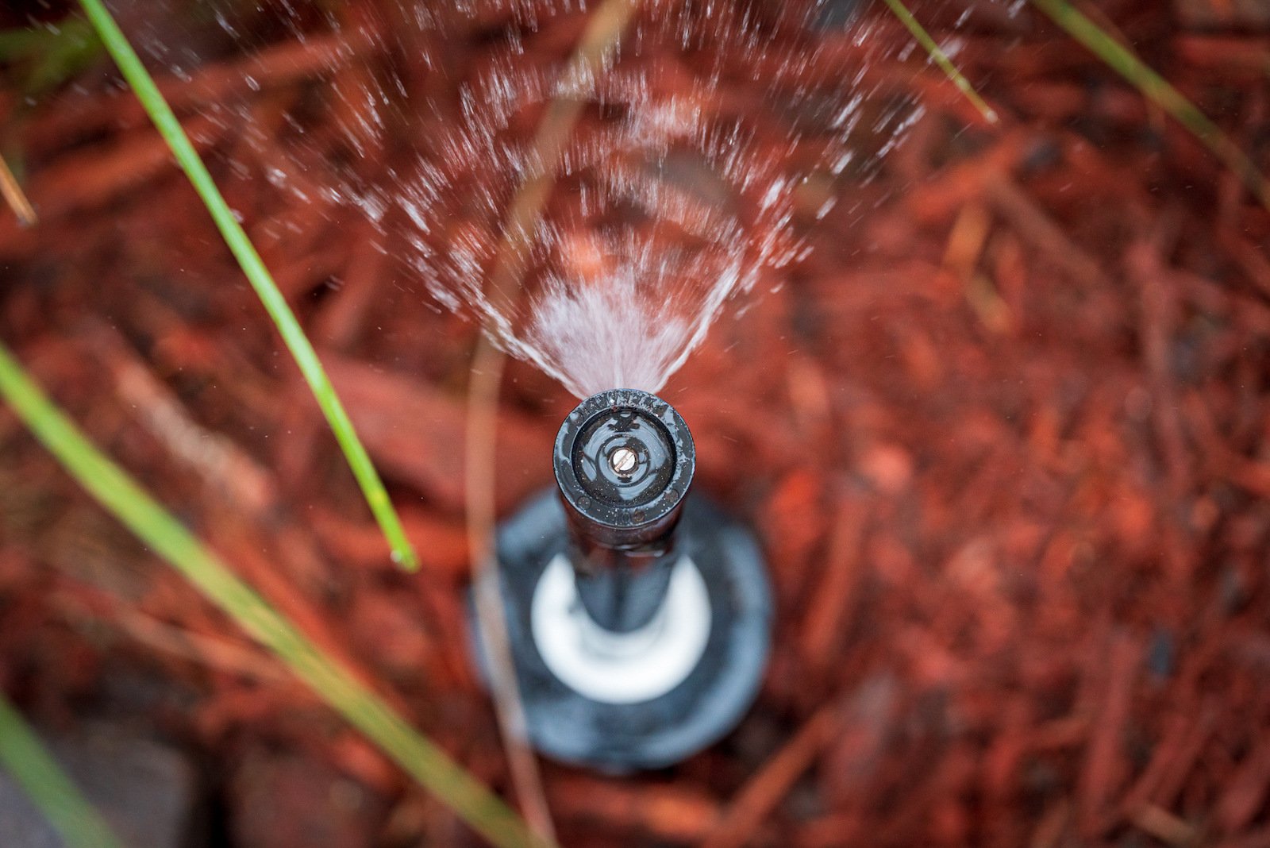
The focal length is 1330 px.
Distance of the white collar on sprinkler from the lens (inches)?
10.0
Work out how far the spot at pixel (210, 724) is from the camera's viewpoint. I need it in inches.
10.2
Judging from the image, how far is the sprinkler nozzle cap seen at (624, 466) from the white collar on sprinkler seen at (620, 651) (inches)?
3.4
Give me the depth of the sprinkler nozzle cap. I need it in inches.
6.9
Say the depth of the spot at pixel (760, 264). I need it in inches.
10.8
Is the spot at pixel (352, 608) more distant from the camera than 18 inches? Return a boolean.
false
Depth estimate for the spot at pixel (1062, 60), please. I need it in inches.
11.0
